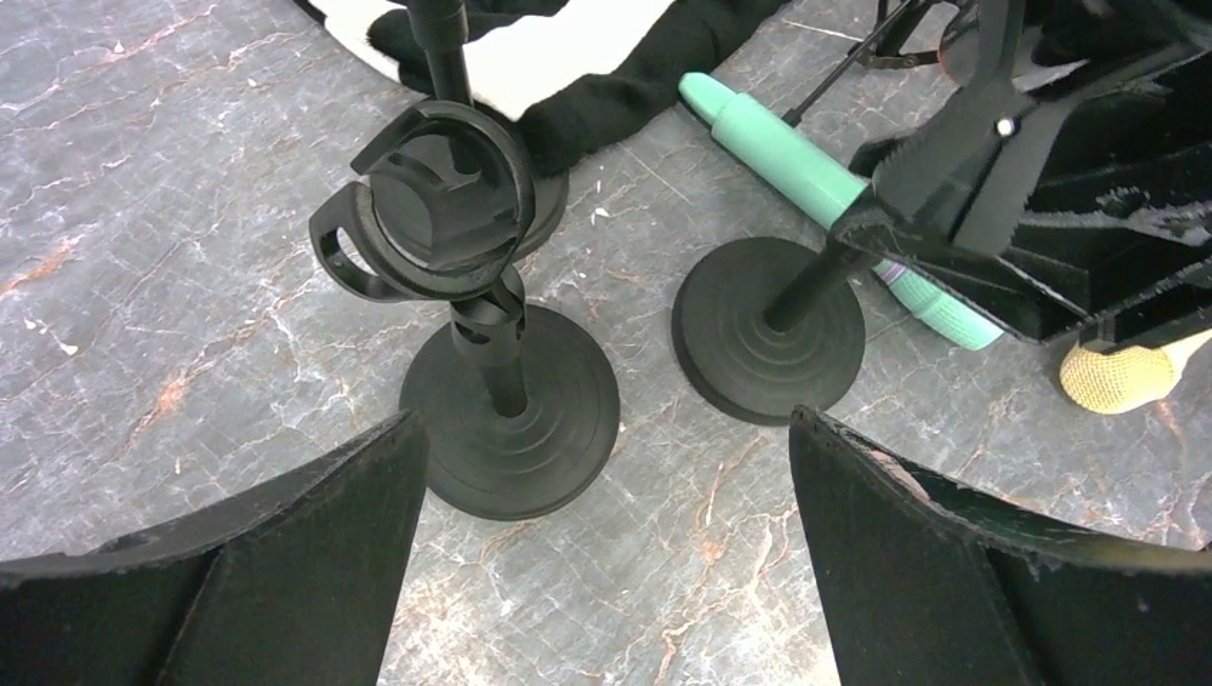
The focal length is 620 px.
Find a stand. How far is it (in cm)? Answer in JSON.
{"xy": [768, 313], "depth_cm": 33.5}
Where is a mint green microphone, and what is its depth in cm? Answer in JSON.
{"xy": [805, 175], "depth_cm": 35.3}
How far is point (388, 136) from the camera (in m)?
0.134
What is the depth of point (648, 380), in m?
0.338
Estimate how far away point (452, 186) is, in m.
0.135
